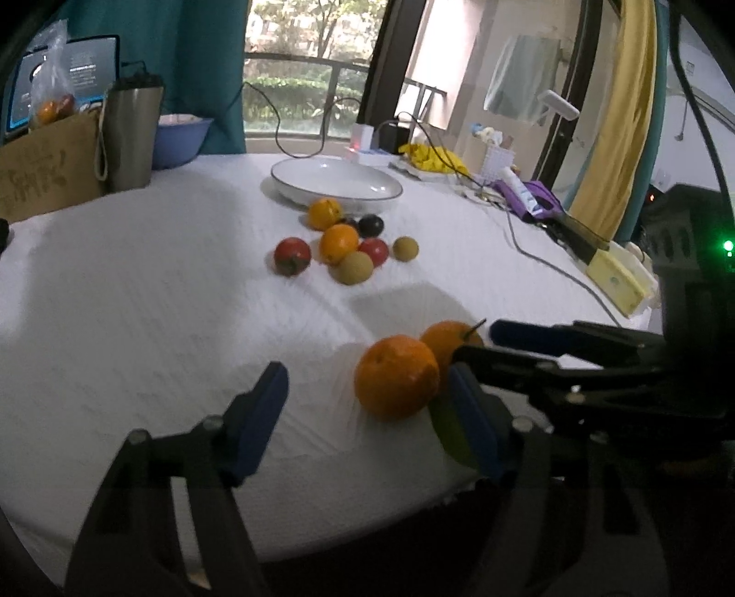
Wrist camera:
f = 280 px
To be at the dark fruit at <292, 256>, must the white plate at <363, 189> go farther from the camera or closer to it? closer
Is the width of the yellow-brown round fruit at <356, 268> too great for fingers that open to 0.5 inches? yes
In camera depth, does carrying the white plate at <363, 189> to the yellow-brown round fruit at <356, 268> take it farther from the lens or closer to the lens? closer
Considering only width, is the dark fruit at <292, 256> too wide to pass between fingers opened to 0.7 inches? yes
